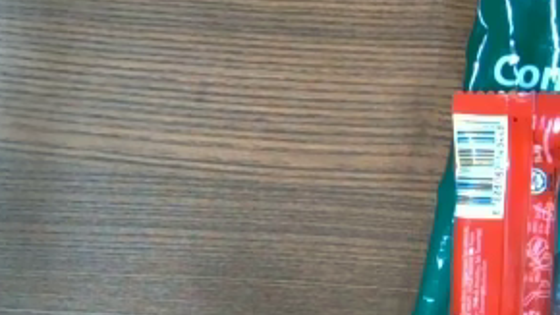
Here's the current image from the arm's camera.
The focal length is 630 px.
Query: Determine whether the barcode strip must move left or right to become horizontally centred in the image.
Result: left
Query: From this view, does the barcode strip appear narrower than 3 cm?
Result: yes
